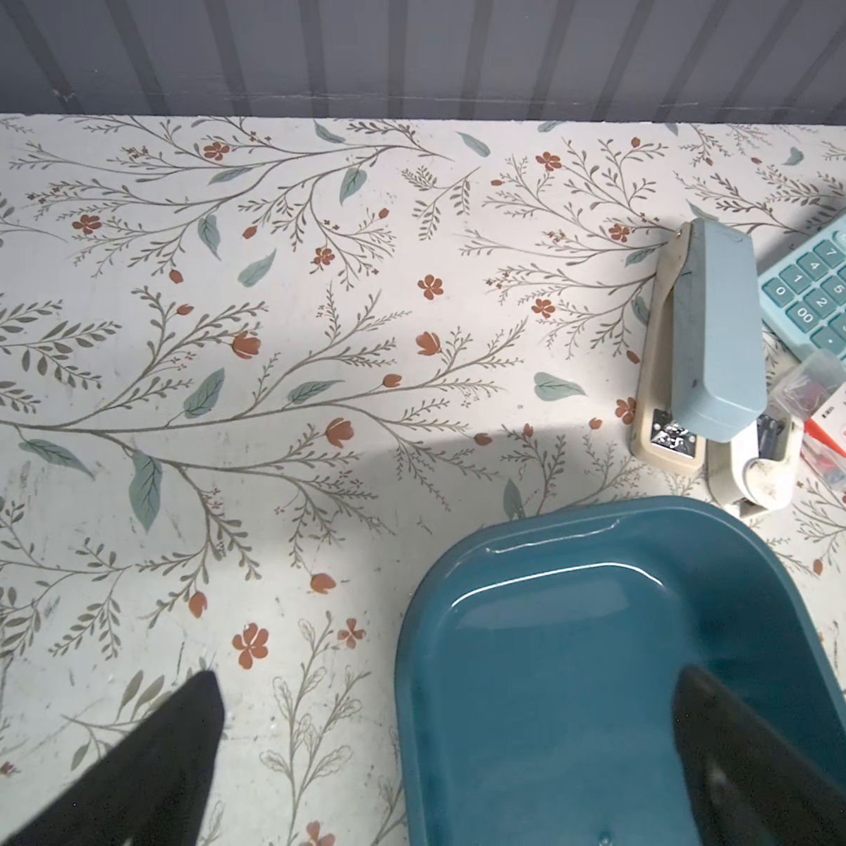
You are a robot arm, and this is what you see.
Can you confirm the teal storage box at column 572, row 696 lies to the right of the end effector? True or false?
True
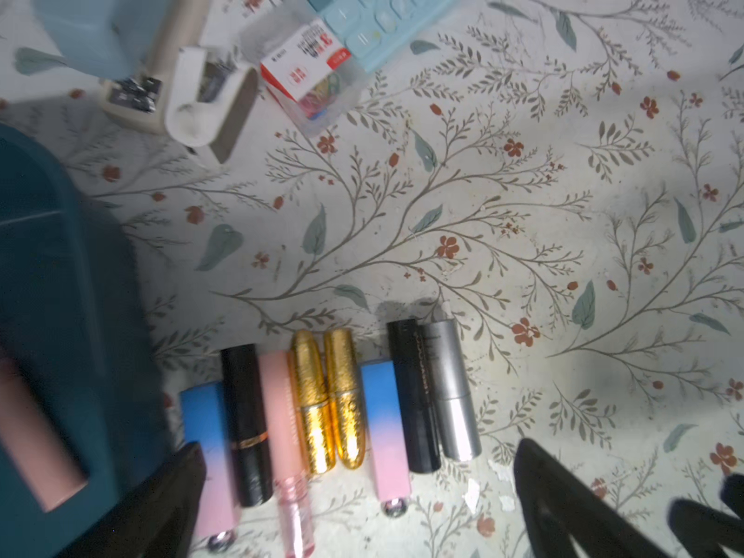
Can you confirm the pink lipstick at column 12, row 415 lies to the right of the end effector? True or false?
False
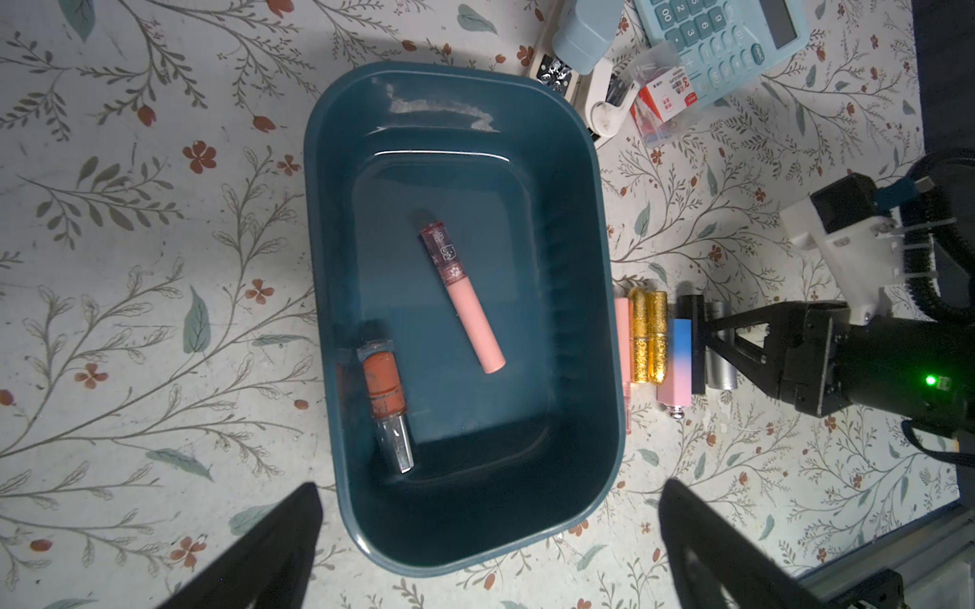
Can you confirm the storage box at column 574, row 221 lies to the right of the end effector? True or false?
True
